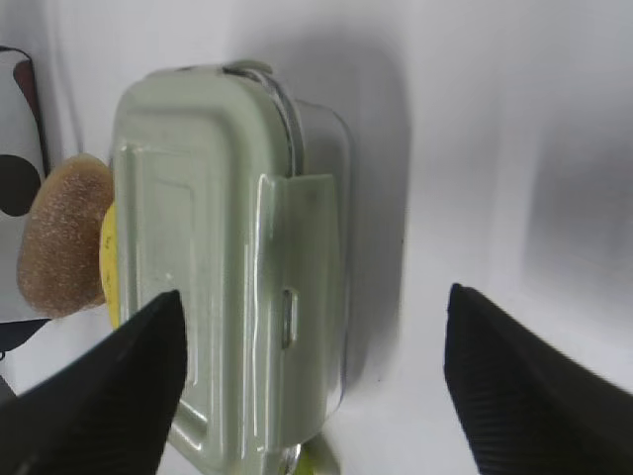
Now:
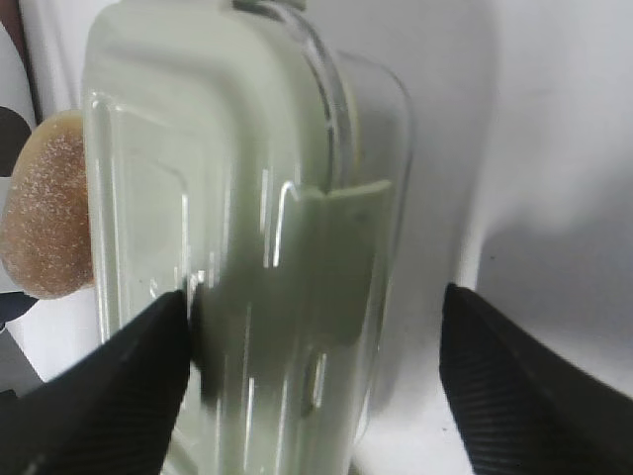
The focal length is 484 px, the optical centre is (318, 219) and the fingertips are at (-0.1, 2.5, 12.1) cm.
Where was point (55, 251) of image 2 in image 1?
[66, 271]
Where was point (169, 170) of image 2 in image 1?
[181, 186]
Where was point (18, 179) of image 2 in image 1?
[38, 211]
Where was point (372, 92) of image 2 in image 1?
[321, 126]
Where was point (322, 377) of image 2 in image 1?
[296, 317]
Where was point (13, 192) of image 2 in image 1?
[32, 221]
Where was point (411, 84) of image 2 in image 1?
[350, 116]
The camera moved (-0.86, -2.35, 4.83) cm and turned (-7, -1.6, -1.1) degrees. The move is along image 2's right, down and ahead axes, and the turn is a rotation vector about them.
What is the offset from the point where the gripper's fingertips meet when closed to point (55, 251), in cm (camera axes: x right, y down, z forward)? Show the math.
Match in image 1: (66, 271)
Lens distortion: small
Without the rotation = (66, 271) rotated by (7, 1.6, 1.1) degrees = (84, 207)
Shift in y = 207 - 251 = -44 px
Pixels from centre = 207 - 219 = -12 px
Depth = (focal length * move down - pixels from centre * move ahead) / shift = (484 * (-2.35) - (-12) * 4.83) / (-44) = (-1137.4 - (-57.96)) / (-44) = -1079.44 / (-44) = 24.5 cm
Right of the camera = (x - centre x) * depth / focal length = (55 - 318) * 24.5 / 484 = -13.3 cm
Down from the camera = (y - centre y) * depth / focal length = (251 - 219) * 24.5 / 484 = 1.6 cm
From the fingertips = (right, down, depth) - fingertips = (-13.3, 1.6, 24.5) - (-0.1, 2.5, 12.1) = (-13.2, -0.9, 12.4) cm
Is that point where the fingertips would close? no
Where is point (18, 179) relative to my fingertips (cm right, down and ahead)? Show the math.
Match in image 1: (38, 211)
Lens distortion: small
Without the rotation = (38, 211) rotated by (7, 1.6, 1.1) degrees = (54, 147)
Shift in x = 54 - 18 = 36 px
Pixels from centre = 54 - 318 = -264 px
Depth = (focal length * move right - pixels from centre * move ahead) / shift = (484 * (-0.86) - (-264) * 4.83) / 36 = (-416.24 - (-1275.12)) / 36 = 858.88 / 36 = 23.9 cm
Right of the camera: about -14.6 cm
Down from the camera: about -1.9 cm
From the fingertips = (right, down, depth) - fingertips = (-14.6, -1.9, 23.9) - (-0.1, 2.5, 12.1) = (-14.5, -4.4, 11.8) cm
Is that point where the fingertips would close? no
